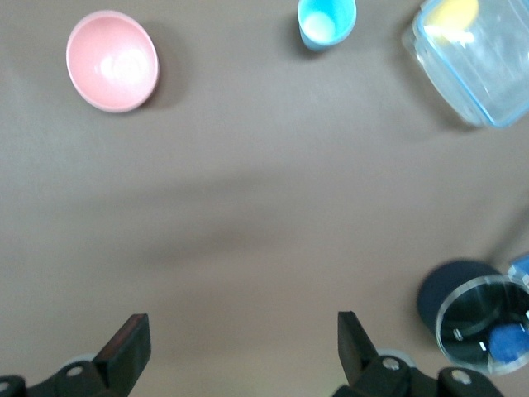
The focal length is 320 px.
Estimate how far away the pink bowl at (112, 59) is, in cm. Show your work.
True size ≈ 13.7 cm
Edges: (72, 81), (151, 41)
Apparent size = √((151 − 72)² + (81 − 41)²) = 89 px
Distance from the camera = focal length × true size ÷ apparent size = 320 × 13.7 ÷ 89 = 49.3 cm
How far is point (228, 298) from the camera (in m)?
0.60
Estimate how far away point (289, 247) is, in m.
0.57
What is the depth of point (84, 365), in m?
0.11
